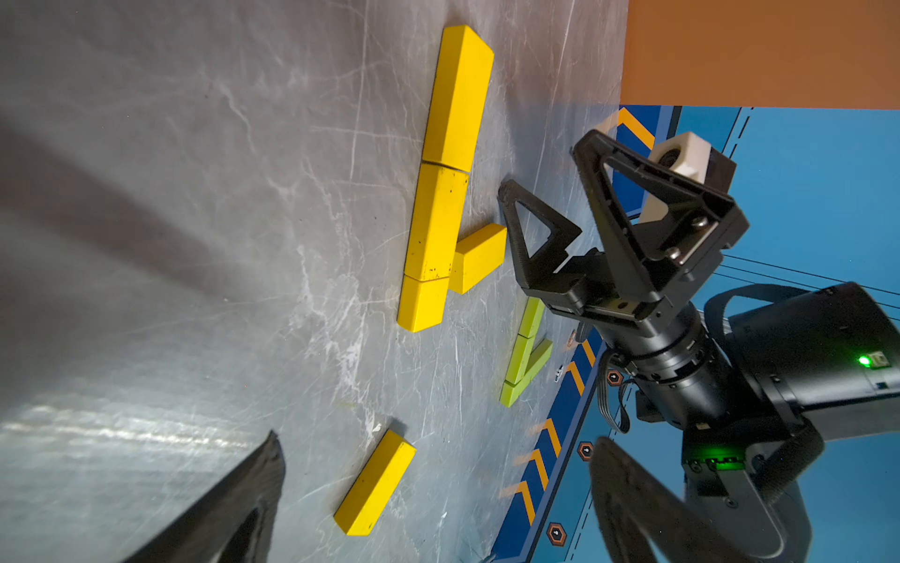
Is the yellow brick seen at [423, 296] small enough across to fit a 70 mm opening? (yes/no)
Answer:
yes
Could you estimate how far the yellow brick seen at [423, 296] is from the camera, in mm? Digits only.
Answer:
186
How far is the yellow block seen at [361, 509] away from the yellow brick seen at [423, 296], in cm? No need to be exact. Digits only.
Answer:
14
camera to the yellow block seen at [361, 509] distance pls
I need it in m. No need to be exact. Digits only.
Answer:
0.20
